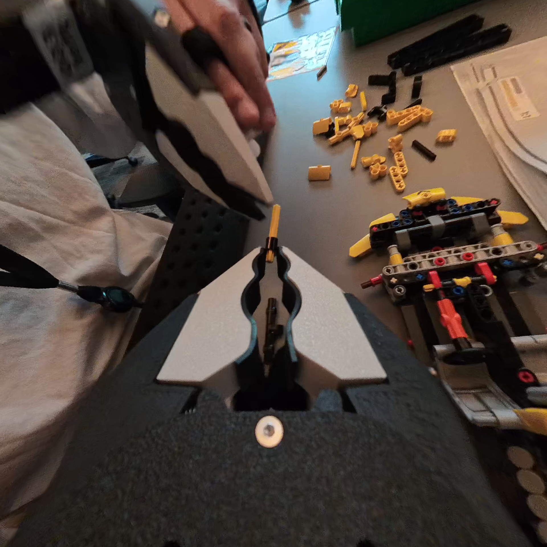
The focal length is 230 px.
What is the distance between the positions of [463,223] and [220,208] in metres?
0.221

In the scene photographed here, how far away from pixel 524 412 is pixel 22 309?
1.067 feet

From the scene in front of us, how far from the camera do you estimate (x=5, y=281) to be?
172 millimetres

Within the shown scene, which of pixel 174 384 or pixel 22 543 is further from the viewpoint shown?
pixel 174 384

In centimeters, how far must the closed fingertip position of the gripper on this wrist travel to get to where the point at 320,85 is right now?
32.8

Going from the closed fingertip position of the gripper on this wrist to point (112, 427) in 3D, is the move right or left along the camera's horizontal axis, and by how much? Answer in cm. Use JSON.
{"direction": "left", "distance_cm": 3.7}

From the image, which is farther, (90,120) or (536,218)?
(90,120)

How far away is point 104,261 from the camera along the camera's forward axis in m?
0.237

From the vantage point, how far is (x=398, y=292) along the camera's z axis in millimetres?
156

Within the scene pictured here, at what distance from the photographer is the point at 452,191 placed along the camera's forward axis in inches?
7.98

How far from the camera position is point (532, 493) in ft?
0.313

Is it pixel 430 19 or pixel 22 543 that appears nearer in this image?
pixel 22 543

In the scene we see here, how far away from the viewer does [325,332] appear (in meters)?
0.078

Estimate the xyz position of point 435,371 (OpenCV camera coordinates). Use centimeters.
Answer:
(10.2, 6.1, 14.5)

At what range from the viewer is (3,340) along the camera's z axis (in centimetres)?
17.6

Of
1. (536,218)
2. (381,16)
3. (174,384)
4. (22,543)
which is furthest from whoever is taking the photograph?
(381,16)

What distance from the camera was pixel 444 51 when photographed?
27.2 cm

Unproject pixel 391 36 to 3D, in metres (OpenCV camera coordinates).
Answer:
(0.171, -0.344, 0.333)

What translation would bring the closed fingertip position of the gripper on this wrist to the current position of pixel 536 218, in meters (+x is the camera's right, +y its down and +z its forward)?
(0.197, -0.026, 0.019)

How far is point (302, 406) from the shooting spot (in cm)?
16.6

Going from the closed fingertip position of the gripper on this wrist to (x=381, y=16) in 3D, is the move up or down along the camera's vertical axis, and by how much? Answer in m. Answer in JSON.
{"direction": "up", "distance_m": 0.336}

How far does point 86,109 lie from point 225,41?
256mm

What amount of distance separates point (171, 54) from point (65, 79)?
95mm

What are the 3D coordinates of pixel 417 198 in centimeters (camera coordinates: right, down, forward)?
(11.0, -5.7, 17.6)

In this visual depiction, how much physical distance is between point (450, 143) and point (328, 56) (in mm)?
273

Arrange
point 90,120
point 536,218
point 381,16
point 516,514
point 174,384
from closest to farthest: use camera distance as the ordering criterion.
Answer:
1. point 174,384
2. point 516,514
3. point 536,218
4. point 90,120
5. point 381,16

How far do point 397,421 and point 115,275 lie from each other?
27.2cm
